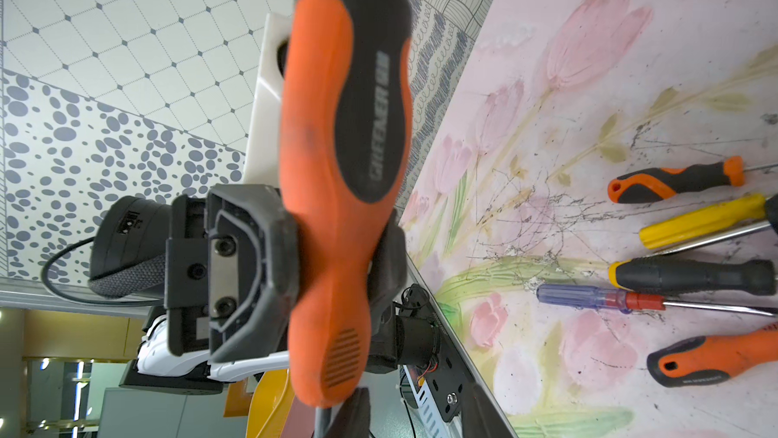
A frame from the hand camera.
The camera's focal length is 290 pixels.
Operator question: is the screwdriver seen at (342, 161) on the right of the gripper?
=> No
